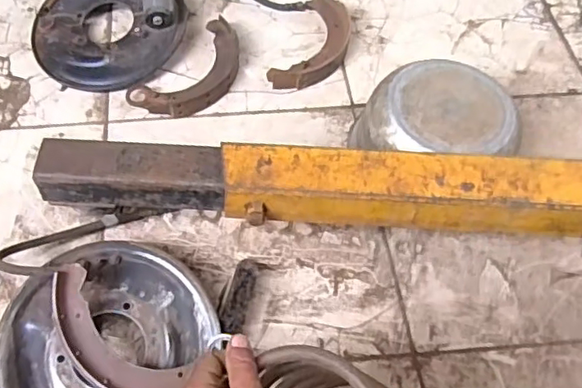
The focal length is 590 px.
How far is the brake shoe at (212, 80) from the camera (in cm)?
99.9
